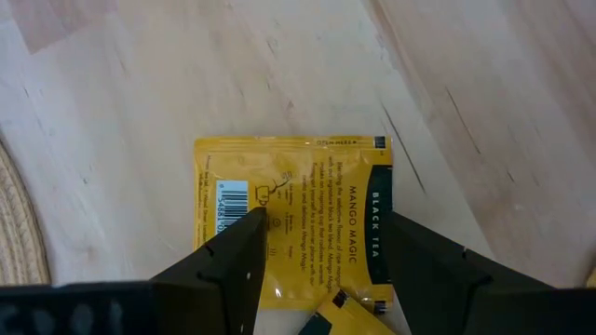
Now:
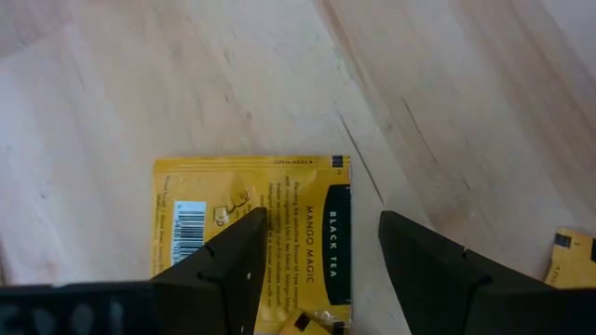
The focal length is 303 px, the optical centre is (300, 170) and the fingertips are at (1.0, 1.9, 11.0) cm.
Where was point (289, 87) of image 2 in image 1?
[331, 74]
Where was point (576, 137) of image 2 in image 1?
out of view
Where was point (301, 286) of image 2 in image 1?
[343, 265]
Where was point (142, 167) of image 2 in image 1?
[182, 149]
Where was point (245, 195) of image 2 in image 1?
[287, 175]
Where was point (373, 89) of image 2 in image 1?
[417, 79]
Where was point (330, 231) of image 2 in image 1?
[372, 212]
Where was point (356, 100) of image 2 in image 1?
[399, 89]
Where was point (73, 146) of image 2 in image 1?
[113, 131]
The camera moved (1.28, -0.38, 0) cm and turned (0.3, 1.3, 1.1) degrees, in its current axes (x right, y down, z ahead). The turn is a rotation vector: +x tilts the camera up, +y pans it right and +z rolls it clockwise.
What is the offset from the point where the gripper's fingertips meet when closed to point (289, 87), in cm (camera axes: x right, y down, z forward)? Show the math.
In image 1: (331, 74)
Lens distortion: small
Corrected for the turn = (331, 74) rotated by (-0.3, -1.3, -1.1) degrees = (322, 75)
Shift in x = 322 - 289 = 33 px
Pixels from centre = 322 - 300 = 22 px
Depth = (focal length * move right - pixels from centre * move ahead) / shift = (303 * 1.28 - 22 * 0) / 33 = (387.84 - 0) / 33 = 387.84 / 33 = 11.8 cm
Right of the camera = (x - centre x) * depth / focal length = (289 - 300) * 11.8 / 303 = -0.4 cm
Down from the camera = (y - centre y) * depth / focal length = (87 - 170) * 11.8 / 303 = -3.2 cm
From the fingertips = (right, down, depth) - fingertips = (-0.4, -3.2, 11.8) - (1.0, 1.9, 11.0) = (-1.4, -5.1, 0.8) cm
Between the fingers? no
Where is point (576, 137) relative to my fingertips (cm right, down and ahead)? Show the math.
In image 1: out of view, so can't triangulate
Depth ≈ 10.5 cm
Right of the camera = (x - centre x) * depth / focal length = (576 - 300) * 10.5 / 303 = 9.6 cm
Down from the camera = (y - centre y) * depth / focal length = (137 - 170) * 10.5 / 303 = -1.1 cm
From the fingertips = (right, down, depth) - fingertips = (9.6, -1.1, 10.5) - (1.0, 1.9, 11.0) = (8.6, -3.0, -0.5) cm
Between the fingers? no
